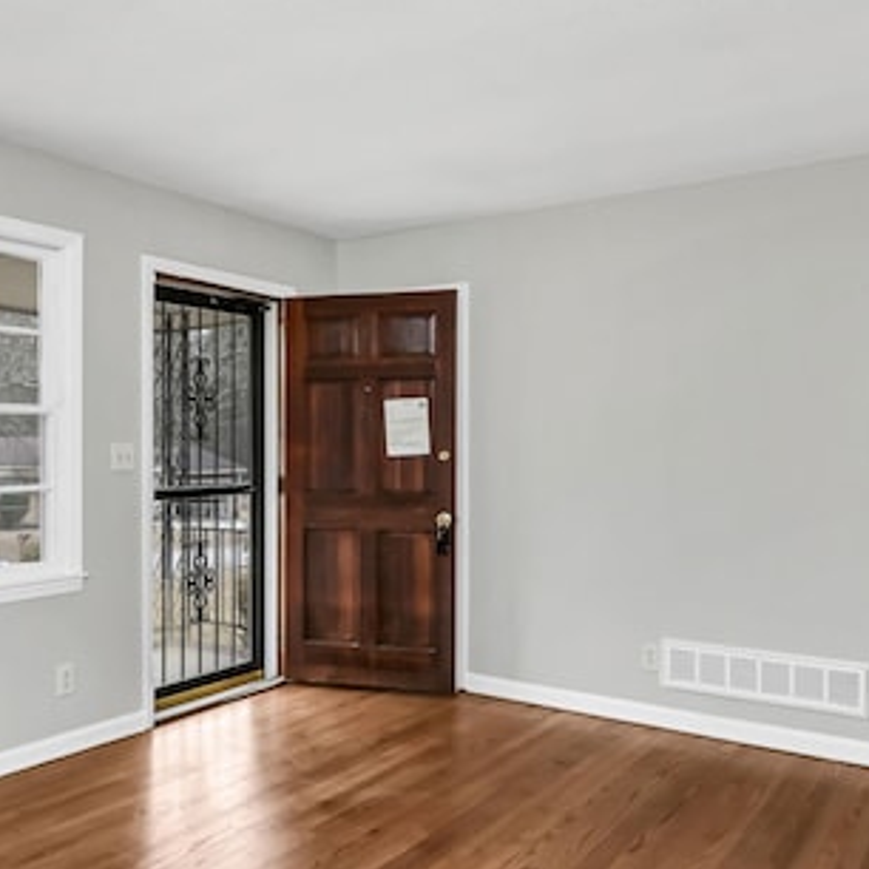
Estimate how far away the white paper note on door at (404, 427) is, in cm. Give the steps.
Opposite edges: (407, 396), (407, 458)
Real span ≈ 33.2 cm
Span in the image = 458 − 396 = 62 px
Focal length ≈ 940 px
Depth = focal length × real span ÷ span in the image = 940 × 33.2 ÷ 62 = 503.4 cm
